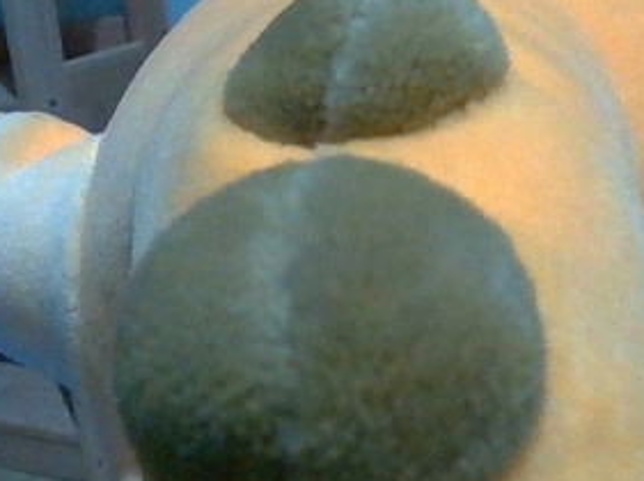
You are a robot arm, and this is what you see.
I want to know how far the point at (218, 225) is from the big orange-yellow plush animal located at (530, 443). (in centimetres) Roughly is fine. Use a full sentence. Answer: As the crow flies, the point at (218, 225) to the big orange-yellow plush animal located at (530, 443) is 3 cm.
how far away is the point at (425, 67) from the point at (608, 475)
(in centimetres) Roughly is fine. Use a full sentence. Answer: The estimated distance from the point at (425, 67) to the point at (608, 475) is 3 cm.
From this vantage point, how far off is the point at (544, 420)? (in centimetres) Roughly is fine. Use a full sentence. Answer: From the look of it, the point at (544, 420) is 6 cm from the camera.
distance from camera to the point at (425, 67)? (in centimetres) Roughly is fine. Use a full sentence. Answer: The distance between the lens and the point at (425, 67) is 7 cm.
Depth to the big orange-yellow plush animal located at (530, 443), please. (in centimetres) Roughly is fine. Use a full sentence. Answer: The big orange-yellow plush animal located at (530, 443) sits 6 cm from the camera.
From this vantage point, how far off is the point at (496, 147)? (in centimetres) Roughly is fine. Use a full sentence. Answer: The camera sees the point at (496, 147) at a depth of 7 cm.
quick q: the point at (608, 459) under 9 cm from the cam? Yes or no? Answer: yes
